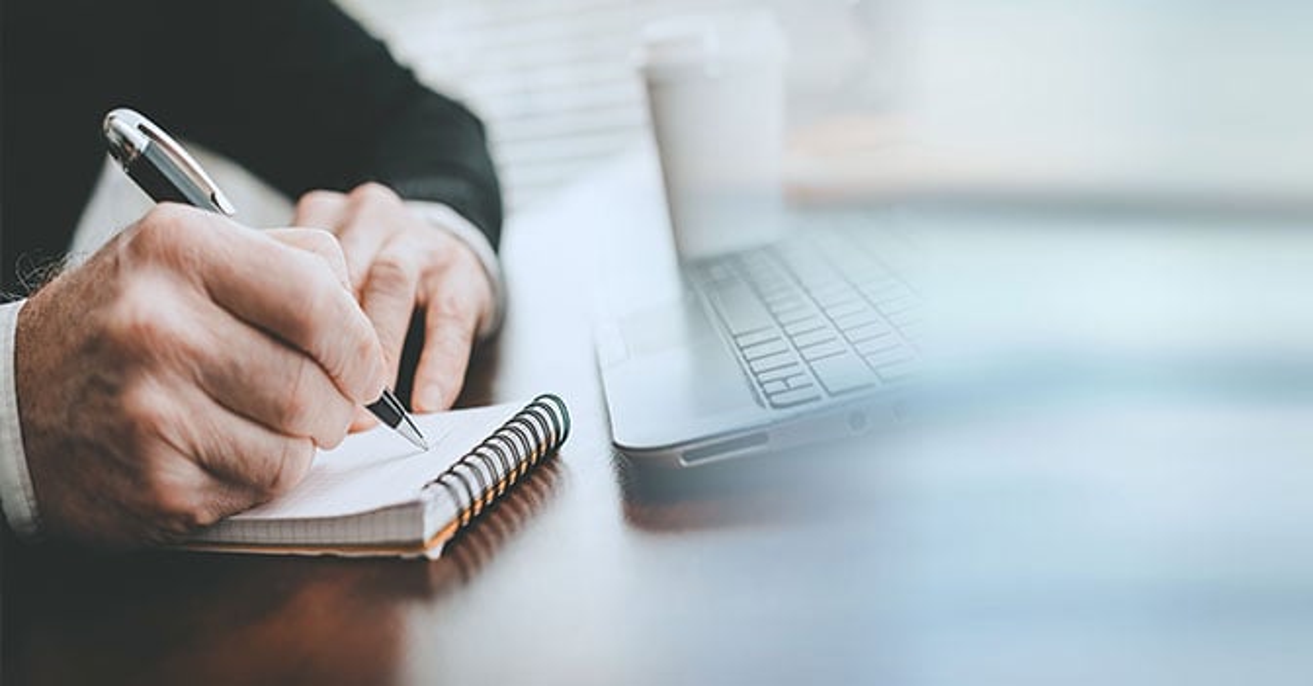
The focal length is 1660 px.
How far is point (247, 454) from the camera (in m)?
0.55
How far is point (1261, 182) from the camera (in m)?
0.48
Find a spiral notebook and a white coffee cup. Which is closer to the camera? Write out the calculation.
Spiral notebook: pixel (401, 485), depth: about 54.4 cm
White coffee cup: pixel (718, 126), depth: about 79.4 cm
Compare the depths: 54.4 < 79.4
Closer to the camera: spiral notebook
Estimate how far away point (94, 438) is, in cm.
54.5
